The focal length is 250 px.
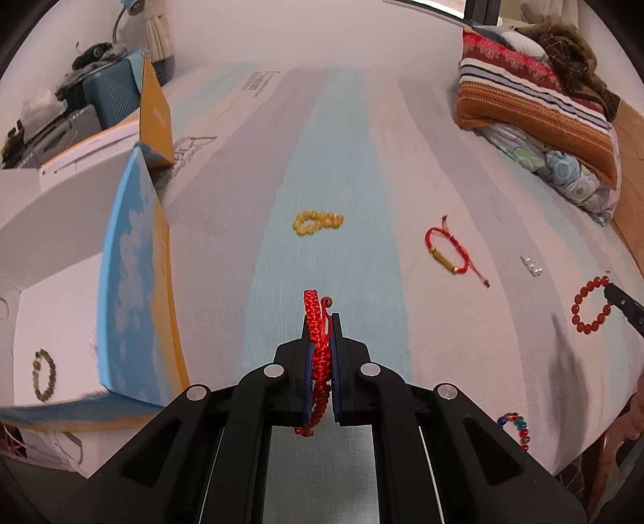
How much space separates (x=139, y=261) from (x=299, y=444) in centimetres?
18.3

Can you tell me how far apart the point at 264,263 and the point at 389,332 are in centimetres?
14.0

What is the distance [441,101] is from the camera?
0.740m

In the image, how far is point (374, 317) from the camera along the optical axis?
22.2cm

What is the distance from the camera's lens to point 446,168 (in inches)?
17.09

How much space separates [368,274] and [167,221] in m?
0.259

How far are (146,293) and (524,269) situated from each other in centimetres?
44.9

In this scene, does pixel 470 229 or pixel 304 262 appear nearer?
pixel 304 262

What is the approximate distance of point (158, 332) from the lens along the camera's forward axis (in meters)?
0.149

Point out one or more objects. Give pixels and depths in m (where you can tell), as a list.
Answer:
- striped bed sheet [345, 161]: 0.395 m
- open white box [52, 290]
- gold tube [444, 260]: 0.262 m
- yellow bead bracelet [317, 223]
- red braided cord bracelet [317, 343]

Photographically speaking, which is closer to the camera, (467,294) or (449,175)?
(467,294)

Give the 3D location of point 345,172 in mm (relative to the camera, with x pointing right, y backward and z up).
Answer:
(39, -370, 145)

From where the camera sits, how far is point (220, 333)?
0.201 meters

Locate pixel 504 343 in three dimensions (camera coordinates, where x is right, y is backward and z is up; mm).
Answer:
(204, -208, -86)

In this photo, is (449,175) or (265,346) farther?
(449,175)

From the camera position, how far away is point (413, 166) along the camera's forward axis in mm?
414

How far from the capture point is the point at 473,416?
0.051m

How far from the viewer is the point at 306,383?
0.242ft
